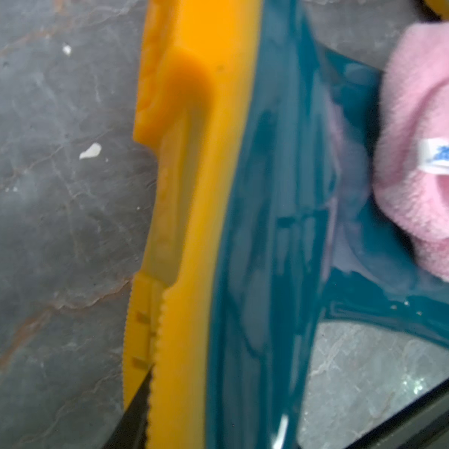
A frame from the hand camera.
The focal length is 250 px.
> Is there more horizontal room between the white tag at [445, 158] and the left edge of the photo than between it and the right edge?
yes
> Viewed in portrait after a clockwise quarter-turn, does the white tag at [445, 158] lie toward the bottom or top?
bottom
